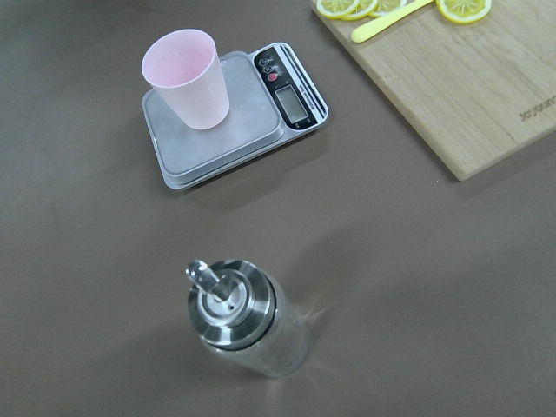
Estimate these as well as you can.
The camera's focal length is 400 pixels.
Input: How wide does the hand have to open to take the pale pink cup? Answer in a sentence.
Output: From the image, the width of the pale pink cup is estimated at 6.8 centimetres.
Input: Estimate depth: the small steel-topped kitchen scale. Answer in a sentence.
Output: The depth of the small steel-topped kitchen scale is 47.5 centimetres.
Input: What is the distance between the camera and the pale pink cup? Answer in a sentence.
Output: The pale pink cup appears at a camera distance of 43.8 centimetres.
